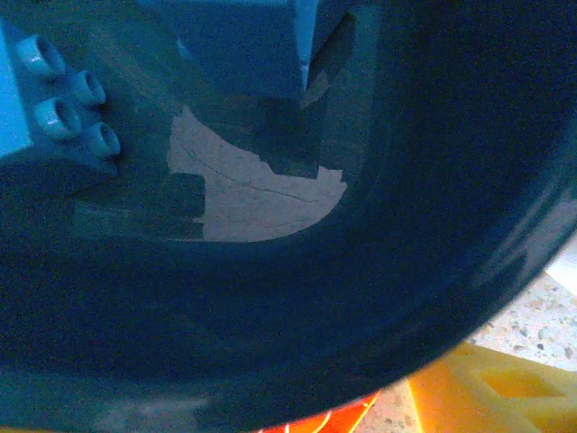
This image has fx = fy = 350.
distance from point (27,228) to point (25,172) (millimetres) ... 27
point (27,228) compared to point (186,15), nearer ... point (186,15)
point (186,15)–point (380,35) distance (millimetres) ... 62
